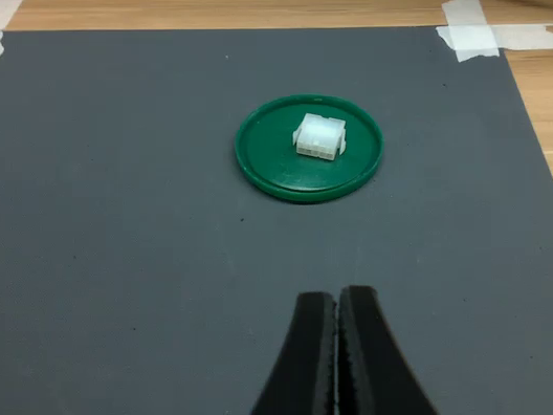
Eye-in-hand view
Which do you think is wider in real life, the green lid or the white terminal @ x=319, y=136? green lid
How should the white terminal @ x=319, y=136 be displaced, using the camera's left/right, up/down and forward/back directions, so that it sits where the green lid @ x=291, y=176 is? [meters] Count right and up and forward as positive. (-0.016, -0.023, -0.010)
